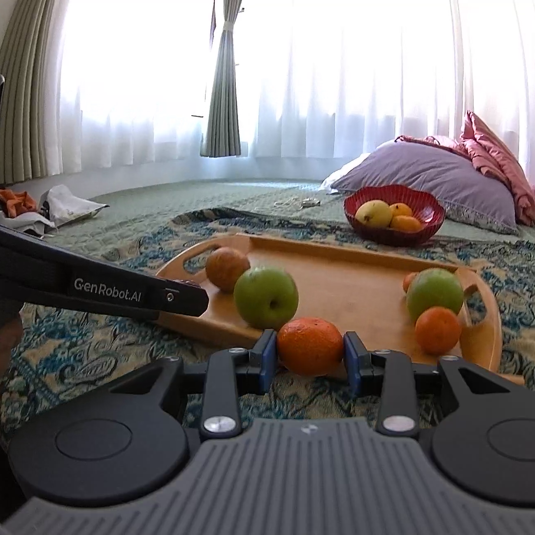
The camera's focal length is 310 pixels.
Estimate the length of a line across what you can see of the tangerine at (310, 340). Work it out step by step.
True span ≈ 2.8 cm
Edge pixels: (310, 317), (310, 376)
Span in the image = 376 - 317 = 59 px
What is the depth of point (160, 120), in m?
1.358
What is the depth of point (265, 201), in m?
1.051
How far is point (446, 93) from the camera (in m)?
1.386
